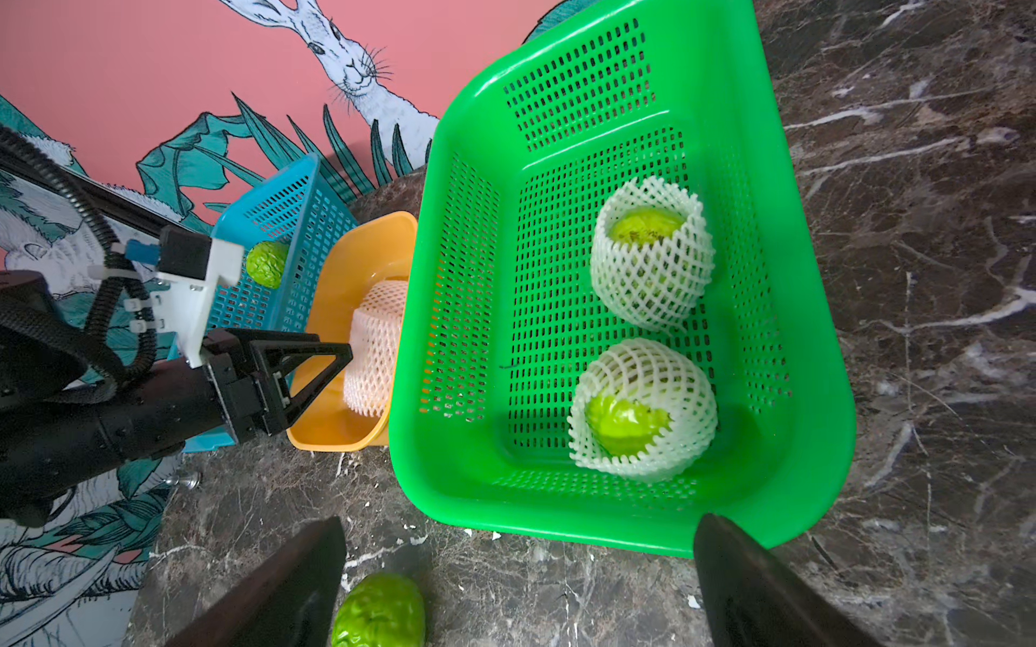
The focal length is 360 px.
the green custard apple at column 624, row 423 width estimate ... 4 cm
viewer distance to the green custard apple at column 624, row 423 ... 19 cm
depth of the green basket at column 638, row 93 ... 34 cm
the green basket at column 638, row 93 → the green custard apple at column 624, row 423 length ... 30 cm
